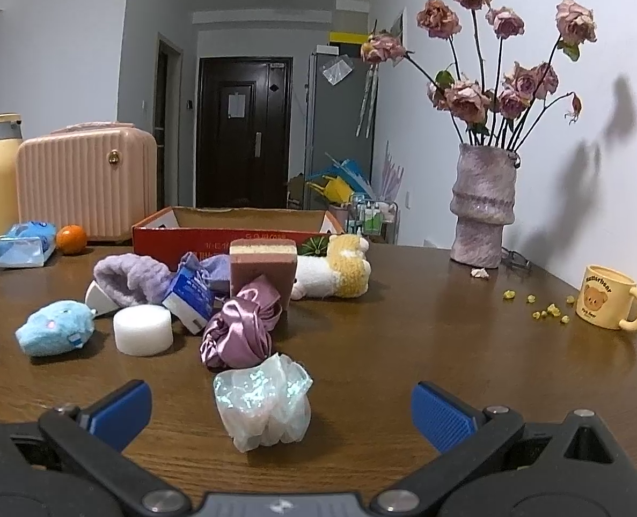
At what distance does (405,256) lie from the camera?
2.619ft

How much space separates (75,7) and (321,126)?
7.691 feet

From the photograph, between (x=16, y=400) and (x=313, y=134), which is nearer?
(x=16, y=400)

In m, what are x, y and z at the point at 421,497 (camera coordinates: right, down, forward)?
(0.018, 0.039, 0.056)

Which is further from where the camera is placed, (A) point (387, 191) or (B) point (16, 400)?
(A) point (387, 191)

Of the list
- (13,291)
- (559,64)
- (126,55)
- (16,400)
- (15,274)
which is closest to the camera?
(16,400)

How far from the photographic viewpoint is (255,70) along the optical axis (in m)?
4.652

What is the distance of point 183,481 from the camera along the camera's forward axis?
0.210m

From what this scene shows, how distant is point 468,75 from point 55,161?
4.444 ft

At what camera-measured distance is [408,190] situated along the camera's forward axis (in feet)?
7.118

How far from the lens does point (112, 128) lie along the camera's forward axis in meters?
0.717

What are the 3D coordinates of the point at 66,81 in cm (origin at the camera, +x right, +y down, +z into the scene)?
(-194.6, -146.5, 249.3)

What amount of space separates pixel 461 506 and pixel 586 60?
912 mm

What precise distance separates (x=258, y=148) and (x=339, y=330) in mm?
4787

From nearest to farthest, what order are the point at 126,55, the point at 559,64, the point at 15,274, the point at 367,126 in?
the point at 15,274, the point at 559,64, the point at 126,55, the point at 367,126

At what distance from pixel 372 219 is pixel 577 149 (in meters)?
1.594

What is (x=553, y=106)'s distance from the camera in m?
0.774

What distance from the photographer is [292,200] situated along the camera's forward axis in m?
4.822

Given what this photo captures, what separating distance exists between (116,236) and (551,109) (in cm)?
101.0

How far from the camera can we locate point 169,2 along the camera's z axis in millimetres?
3279

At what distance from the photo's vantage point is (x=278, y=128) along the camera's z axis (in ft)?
16.018

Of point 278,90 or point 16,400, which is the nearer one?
point 16,400

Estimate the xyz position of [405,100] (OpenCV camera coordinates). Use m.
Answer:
(0.531, -0.943, 2.218)
